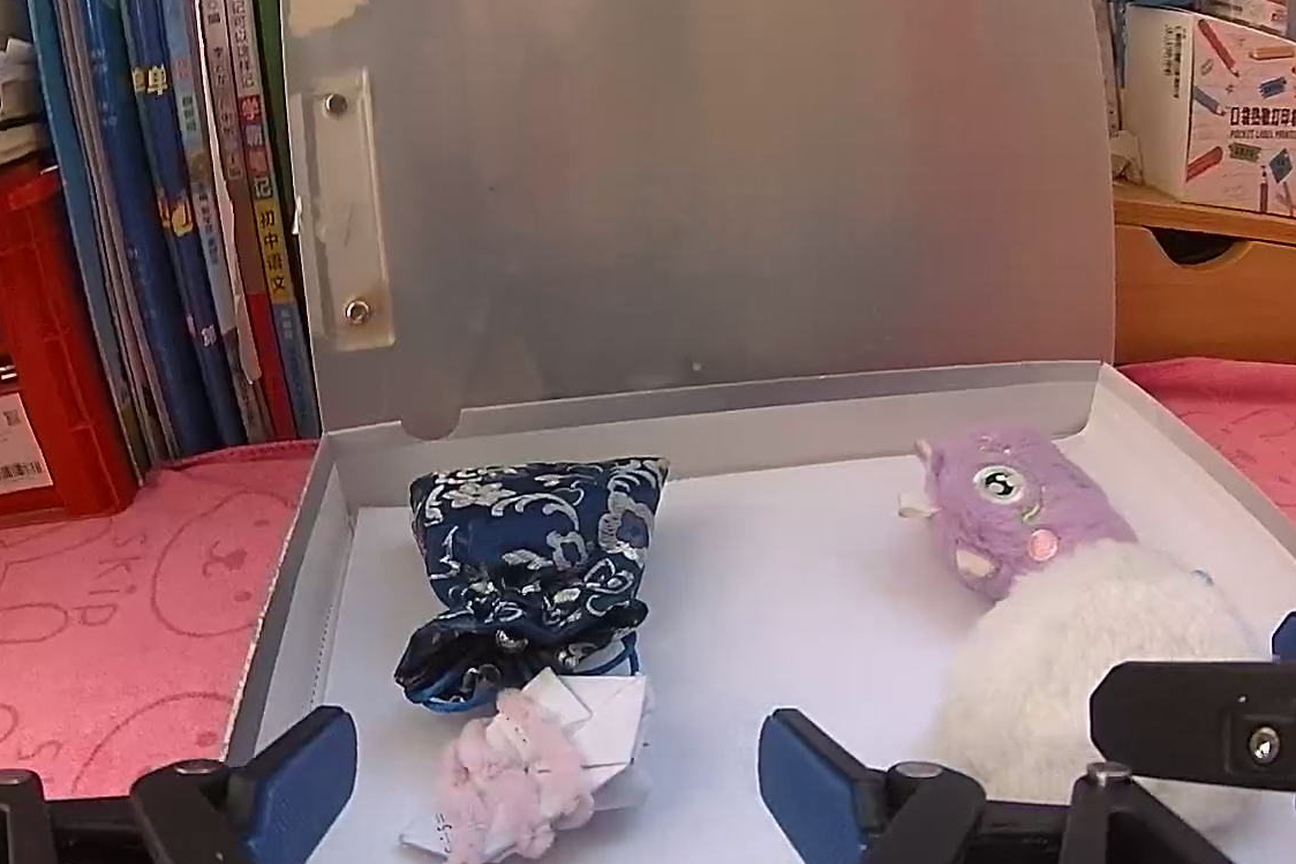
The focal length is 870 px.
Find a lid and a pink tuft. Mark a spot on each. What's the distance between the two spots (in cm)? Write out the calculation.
Lid: pixel (699, 143), depth ≈ 27.7 cm
Pink tuft: pixel (511, 790), depth ≈ 17.5 cm
Difference across the image ≈ 19.7 cm
Depth difference = 27.7 − 17.5 = 10.2 cm
Straight-line distance = √(difference across the image² + depth difference²) = √(19.7² + 10.2²) = 22.2 cm
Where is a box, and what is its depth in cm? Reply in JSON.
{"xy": [791, 568], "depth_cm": 25.0}
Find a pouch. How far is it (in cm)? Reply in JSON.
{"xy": [535, 548], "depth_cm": 21.5}
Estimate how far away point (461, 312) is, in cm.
28.8
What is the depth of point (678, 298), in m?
0.294
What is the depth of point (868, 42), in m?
0.264
